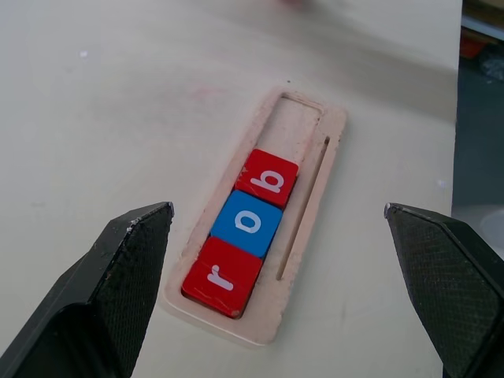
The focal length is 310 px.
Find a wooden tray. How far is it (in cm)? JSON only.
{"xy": [300, 130], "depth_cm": 21.8}
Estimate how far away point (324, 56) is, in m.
0.264
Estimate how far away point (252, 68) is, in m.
0.244
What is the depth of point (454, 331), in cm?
7.0
